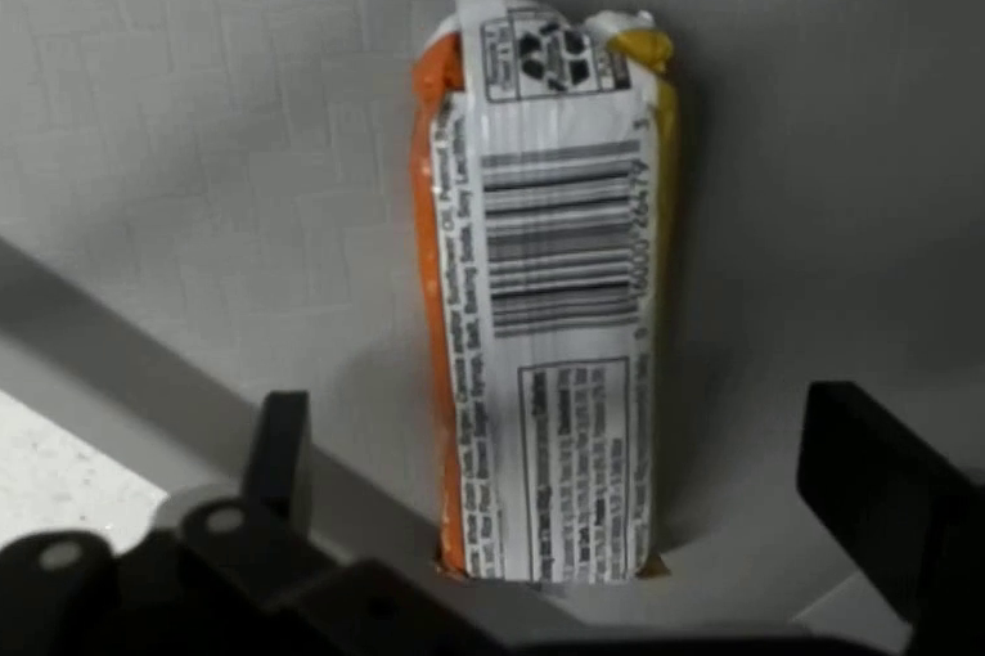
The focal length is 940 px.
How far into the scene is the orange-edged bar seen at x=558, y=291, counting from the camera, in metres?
Around 0.16 metres.

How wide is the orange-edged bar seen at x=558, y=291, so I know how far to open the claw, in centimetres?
I'd say 4 centimetres.

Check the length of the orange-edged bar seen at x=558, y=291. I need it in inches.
I'd put the orange-edged bar seen at x=558, y=291 at 4 inches.

